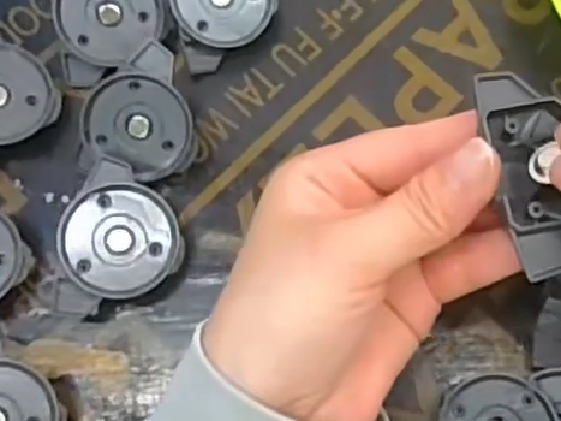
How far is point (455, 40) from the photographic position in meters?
0.318

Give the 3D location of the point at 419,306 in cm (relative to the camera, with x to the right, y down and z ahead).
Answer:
(4.4, 3.0, 23.6)

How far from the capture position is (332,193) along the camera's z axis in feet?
0.743

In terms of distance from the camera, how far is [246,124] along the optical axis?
1.047 ft

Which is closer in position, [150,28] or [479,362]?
[479,362]

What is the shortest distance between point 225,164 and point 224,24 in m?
0.059

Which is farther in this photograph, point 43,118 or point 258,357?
point 43,118

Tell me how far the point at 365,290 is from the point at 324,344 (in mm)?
19

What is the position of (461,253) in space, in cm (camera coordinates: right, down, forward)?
(5.6, 1.3, 22.7)

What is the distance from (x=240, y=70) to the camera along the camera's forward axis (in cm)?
32.6

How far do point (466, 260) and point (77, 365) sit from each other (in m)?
0.160

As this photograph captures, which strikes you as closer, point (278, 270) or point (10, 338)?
point (278, 270)

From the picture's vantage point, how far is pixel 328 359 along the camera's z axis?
0.694ft

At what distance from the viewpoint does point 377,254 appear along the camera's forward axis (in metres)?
0.203

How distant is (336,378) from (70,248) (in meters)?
0.121

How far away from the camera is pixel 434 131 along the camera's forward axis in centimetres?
22.4

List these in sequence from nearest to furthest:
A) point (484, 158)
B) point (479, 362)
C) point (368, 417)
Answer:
point (484, 158), point (368, 417), point (479, 362)

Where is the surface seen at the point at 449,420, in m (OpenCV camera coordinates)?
(0.062, 0.076, 0.272)

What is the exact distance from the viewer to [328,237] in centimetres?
20.4

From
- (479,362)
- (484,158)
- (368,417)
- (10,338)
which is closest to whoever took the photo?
(484,158)

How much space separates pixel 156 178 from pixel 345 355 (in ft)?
0.413

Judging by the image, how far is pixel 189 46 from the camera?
1.054 ft
